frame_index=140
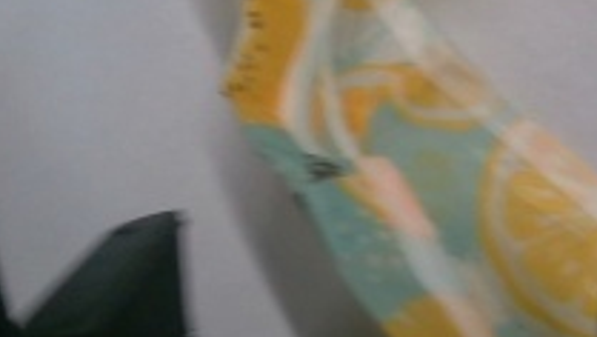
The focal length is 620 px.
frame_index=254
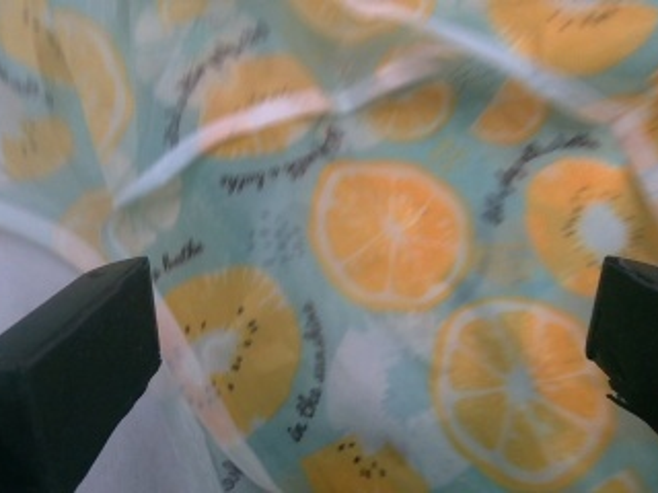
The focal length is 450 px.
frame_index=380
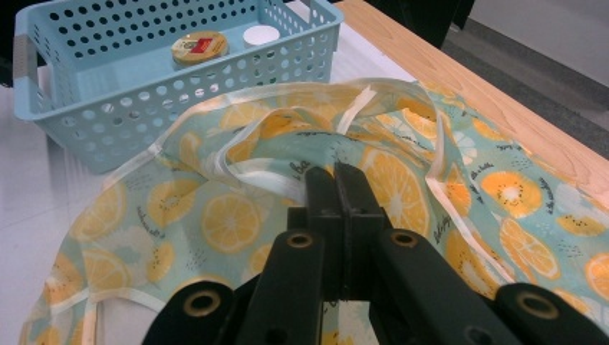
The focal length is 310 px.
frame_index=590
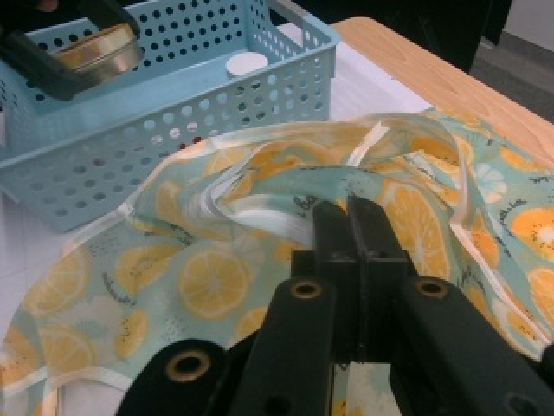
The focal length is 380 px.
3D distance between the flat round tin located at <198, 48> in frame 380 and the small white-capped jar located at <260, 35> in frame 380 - 9.5 cm.
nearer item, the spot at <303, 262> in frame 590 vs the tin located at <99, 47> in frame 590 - The spot at <303, 262> in frame 590.
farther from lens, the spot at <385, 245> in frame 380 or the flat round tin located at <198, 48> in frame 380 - The flat round tin located at <198, 48> in frame 380.
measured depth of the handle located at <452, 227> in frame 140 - 12.7 cm.
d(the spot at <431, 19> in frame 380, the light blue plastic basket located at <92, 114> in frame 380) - 133.9 cm.
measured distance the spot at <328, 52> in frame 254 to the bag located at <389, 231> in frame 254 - 7.3 cm.
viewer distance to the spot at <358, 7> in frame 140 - 14.9 cm.
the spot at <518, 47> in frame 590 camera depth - 151.7 cm.
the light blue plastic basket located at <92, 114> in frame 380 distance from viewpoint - 24.8 cm.
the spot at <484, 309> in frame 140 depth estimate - 11.8 cm.
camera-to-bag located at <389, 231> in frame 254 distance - 14.5 cm.
